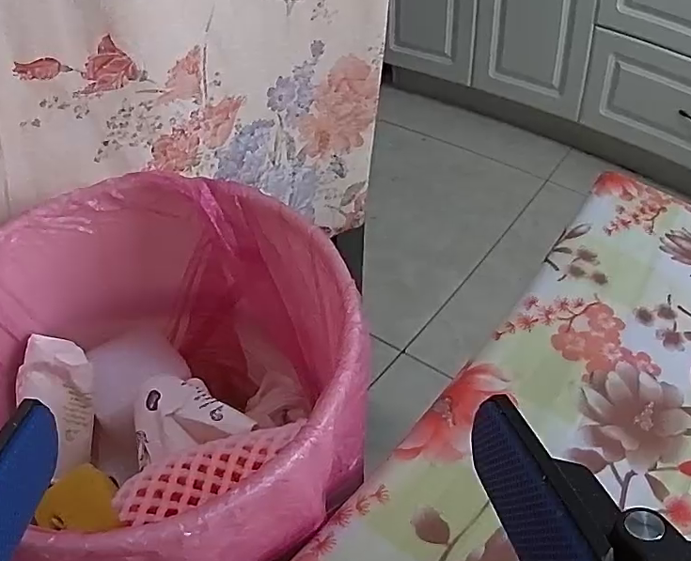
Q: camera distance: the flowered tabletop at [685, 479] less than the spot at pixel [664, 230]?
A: Yes.
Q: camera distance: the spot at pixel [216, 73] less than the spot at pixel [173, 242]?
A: No.
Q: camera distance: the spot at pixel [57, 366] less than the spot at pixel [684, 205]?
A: Yes.
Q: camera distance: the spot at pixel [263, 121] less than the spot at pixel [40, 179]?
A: No.
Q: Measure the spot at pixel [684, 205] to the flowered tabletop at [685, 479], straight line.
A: 28 cm.
